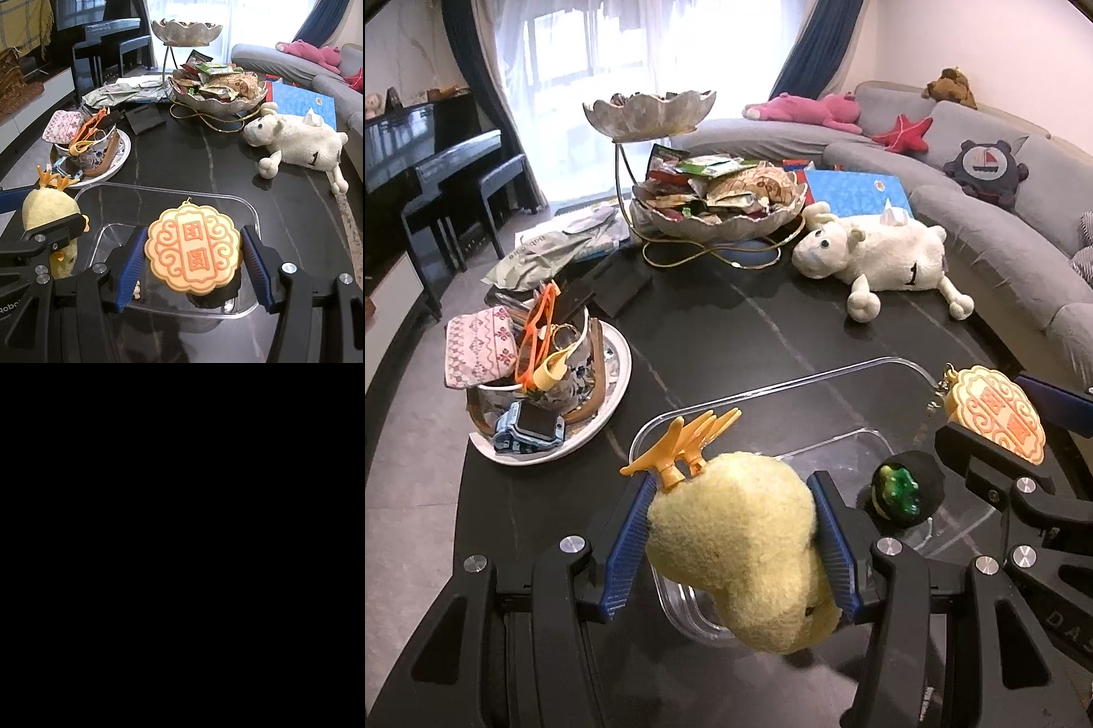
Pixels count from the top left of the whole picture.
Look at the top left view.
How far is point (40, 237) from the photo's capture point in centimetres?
9.5

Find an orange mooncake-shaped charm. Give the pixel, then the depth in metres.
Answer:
(193, 249), 0.109 metres

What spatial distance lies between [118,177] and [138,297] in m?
0.246

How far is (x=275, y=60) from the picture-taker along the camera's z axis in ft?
4.649

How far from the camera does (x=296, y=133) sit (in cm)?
39.4

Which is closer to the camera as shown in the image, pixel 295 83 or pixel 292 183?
pixel 292 183

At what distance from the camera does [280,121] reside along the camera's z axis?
0.382 metres

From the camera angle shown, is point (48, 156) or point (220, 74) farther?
point (48, 156)

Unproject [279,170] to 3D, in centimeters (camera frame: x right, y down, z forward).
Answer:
(22.8, -2.3, 42.8)

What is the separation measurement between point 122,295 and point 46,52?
1.881 metres

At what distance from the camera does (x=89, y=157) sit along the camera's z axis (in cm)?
37.6

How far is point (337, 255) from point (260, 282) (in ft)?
1.090

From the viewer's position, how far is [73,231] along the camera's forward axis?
131 millimetres

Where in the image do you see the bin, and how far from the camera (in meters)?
[252, 210], 0.239 meters

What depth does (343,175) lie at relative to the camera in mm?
980

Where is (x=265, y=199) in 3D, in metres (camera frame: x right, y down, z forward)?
(0.163, 0.037, 0.371)

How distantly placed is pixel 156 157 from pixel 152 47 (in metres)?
2.369

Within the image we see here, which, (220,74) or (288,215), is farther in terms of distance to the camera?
(220,74)

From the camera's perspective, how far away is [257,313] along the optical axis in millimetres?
226
